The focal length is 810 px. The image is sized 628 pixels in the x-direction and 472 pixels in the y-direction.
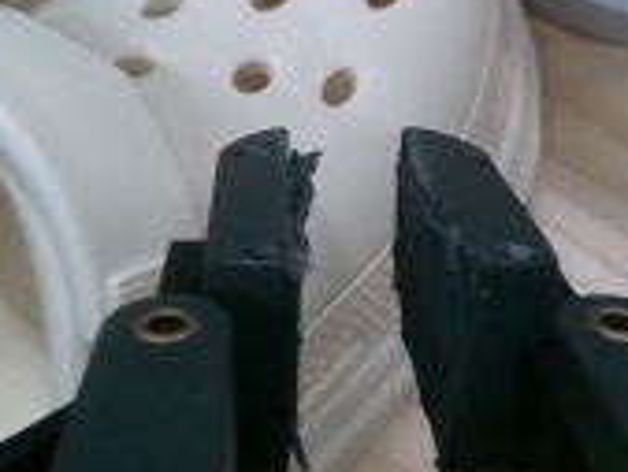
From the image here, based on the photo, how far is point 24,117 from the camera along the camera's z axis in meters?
0.104

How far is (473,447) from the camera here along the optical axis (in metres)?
0.082

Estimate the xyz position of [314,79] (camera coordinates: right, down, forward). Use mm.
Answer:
(0, -29, 146)

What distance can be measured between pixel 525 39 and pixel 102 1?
0.321ft

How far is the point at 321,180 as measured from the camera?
12.8 centimetres

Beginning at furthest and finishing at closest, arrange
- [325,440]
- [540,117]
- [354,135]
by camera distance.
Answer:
[540,117] > [325,440] > [354,135]

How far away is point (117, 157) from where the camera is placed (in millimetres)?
107

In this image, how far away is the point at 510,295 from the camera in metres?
0.076

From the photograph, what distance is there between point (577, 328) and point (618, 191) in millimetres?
130

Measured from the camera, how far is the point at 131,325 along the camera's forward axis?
0.070 m

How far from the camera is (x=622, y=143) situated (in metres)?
0.196

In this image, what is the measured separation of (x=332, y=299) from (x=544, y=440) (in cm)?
5.3

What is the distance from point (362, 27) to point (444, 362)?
0.279ft

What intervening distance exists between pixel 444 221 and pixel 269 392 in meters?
0.025

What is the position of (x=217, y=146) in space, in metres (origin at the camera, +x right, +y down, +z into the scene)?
(-0.014, -0.013, 0.119)

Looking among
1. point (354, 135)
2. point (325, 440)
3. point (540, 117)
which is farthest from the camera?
point (540, 117)

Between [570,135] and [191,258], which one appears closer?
[191,258]

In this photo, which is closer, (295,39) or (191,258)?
(191,258)

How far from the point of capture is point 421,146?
99mm

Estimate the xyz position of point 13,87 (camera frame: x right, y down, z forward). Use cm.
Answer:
(-4.1, -2.0, 10.6)

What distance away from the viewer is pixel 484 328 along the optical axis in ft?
0.254

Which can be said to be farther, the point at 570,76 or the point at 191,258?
the point at 570,76

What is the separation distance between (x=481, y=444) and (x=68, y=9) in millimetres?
115
